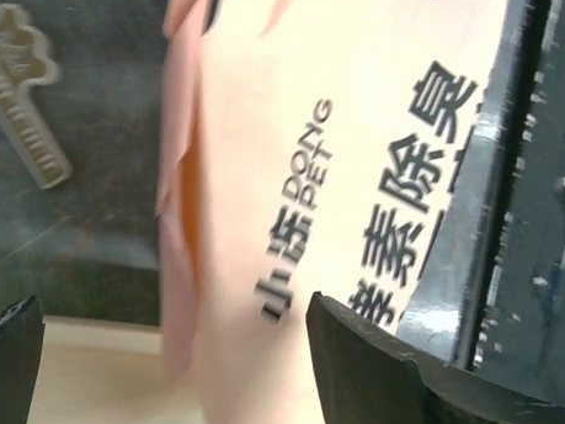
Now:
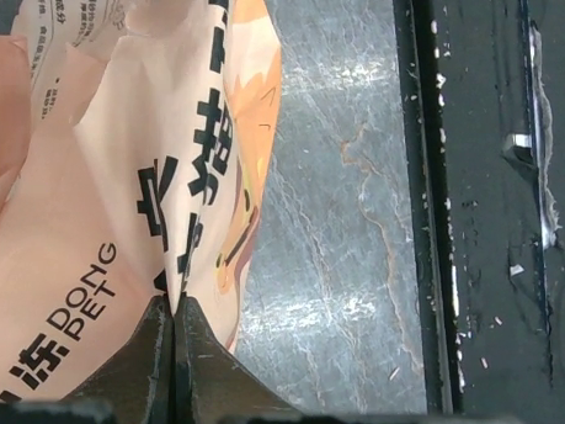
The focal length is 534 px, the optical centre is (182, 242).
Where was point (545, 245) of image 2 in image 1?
[562, 268]
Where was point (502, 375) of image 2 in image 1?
[507, 358]
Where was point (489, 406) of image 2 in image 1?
[490, 380]
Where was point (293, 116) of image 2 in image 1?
hidden
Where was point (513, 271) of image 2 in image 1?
[535, 281]
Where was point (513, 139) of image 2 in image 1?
[564, 181]
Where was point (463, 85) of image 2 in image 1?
[543, 128]
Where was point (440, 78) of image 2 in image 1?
[529, 117]
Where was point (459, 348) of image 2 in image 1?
[483, 330]
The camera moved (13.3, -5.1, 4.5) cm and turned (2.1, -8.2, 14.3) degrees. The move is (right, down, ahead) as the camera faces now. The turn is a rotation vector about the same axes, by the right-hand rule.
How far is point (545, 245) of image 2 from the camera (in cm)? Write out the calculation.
In image 1: (562, 268)
Lens distortion: small
Without the rotation = (562, 268) rotated by (-2.1, 8.2, -14.3) degrees = (686, 175)
Shift in x = 686 - 545 = 141 px
Pixels from centre = 686 - 182 = 504 px
Depth = (focal length * move right - pixels from centre * move ahead) / shift = (534 * 13.3 - 504 * 4.5) / 141 = (7102.2 - 2268) / 141 = 4834.2 / 141 = 34.3 cm
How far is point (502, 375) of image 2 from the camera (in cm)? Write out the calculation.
In image 1: (507, 358)
Lens distortion: small
Without the rotation = (507, 358) rotated by (-2.1, 8.2, -14.3) degrees = (649, 288)
Shift in x = 649 - 502 = 147 px
Pixels from centre = 649 - 182 = 467 px
Depth = (focal length * move right - pixels from centre * move ahead) / shift = (534 * 13.3 - 467 * 4.5) / 147 = (7102.2 - 2101.5) / 147 = 5000.7 / 147 = 34.0 cm
